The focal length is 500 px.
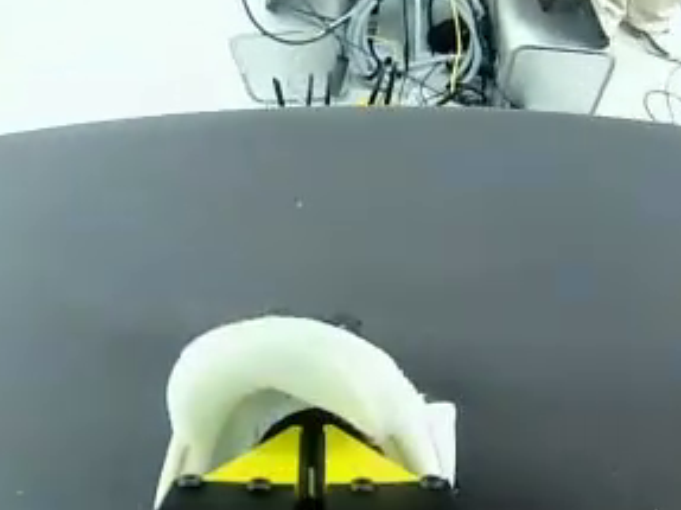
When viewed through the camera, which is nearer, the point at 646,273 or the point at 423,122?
the point at 646,273

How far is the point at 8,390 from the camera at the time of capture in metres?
0.216

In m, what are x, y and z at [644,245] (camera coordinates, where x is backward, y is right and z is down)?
(-0.211, 0.148, -0.004)

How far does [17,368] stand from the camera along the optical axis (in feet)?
0.722

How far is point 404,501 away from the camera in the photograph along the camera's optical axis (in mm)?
79

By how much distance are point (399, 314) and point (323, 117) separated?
115mm

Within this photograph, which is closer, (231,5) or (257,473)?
(257,473)

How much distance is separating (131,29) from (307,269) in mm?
1631

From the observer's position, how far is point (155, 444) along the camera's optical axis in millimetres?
199

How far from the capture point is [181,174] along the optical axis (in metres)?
0.256

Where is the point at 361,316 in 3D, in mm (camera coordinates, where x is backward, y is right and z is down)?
(-214, 9, 26)

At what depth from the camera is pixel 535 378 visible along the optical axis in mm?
194

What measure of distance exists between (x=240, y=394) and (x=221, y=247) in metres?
0.136

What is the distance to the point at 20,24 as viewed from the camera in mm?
1647

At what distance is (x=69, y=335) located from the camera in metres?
0.225

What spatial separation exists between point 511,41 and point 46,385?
905 mm

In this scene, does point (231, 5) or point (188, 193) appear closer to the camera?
point (188, 193)

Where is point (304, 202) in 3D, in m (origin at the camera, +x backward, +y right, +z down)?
(-0.240, -0.017, -0.025)

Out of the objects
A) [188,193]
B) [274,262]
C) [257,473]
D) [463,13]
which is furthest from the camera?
[463,13]

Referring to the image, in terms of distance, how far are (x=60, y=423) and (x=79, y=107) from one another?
144.6 cm

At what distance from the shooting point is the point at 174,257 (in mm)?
236

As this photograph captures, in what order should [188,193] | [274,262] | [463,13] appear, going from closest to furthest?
1. [274,262]
2. [188,193]
3. [463,13]

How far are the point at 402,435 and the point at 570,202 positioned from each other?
0.166 metres
